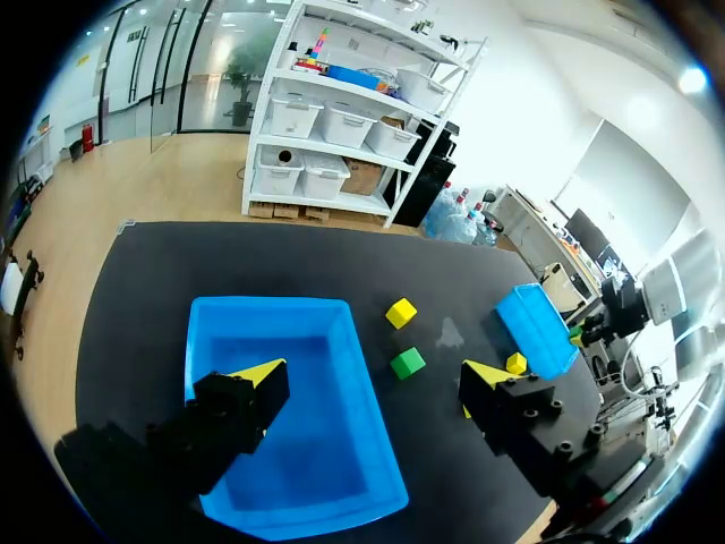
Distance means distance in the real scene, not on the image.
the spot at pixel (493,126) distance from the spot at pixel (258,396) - 283.5 cm.
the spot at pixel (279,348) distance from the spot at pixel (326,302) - 8.6 cm.
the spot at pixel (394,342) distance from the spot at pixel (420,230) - 184.8 cm.
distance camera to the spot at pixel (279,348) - 26.2 cm.
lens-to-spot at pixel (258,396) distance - 7.4 cm.
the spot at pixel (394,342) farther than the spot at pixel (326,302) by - 8.7 cm.
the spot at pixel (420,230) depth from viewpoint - 207.3 cm.
